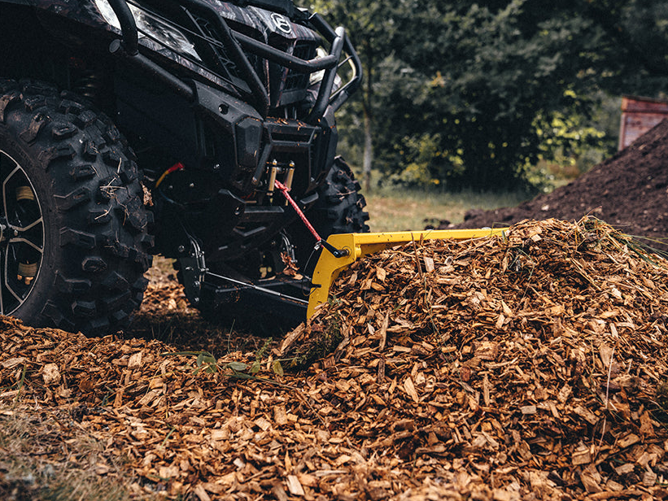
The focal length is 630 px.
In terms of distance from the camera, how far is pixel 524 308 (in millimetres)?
2722

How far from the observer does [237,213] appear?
2969 mm

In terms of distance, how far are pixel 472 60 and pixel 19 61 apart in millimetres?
10159

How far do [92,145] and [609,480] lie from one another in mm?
2270

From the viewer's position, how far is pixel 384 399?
230 centimetres

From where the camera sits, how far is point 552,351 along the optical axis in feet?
7.74

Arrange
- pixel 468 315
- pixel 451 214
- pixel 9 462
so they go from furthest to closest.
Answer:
pixel 451 214
pixel 468 315
pixel 9 462

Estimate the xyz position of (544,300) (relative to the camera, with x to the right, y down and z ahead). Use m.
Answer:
(0.94, 0.22, 2.77)

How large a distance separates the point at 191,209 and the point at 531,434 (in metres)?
1.83

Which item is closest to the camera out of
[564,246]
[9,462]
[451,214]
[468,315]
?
[9,462]

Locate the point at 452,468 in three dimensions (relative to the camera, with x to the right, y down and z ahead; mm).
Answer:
(377, 692, 1979)

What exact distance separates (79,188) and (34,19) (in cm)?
88

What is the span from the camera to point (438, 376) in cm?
235

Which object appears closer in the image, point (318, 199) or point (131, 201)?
point (131, 201)

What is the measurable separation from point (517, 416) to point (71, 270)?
1.80 meters

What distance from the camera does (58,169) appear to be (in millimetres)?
2554

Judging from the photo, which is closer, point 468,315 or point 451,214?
point 468,315

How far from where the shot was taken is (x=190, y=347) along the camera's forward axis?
134 inches

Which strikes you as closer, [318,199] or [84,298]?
[84,298]

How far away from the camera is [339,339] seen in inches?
106

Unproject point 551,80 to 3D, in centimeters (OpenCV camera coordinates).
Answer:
(410, -321, 1177)

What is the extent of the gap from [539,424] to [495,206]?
933 centimetres

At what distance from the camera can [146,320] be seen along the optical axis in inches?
154
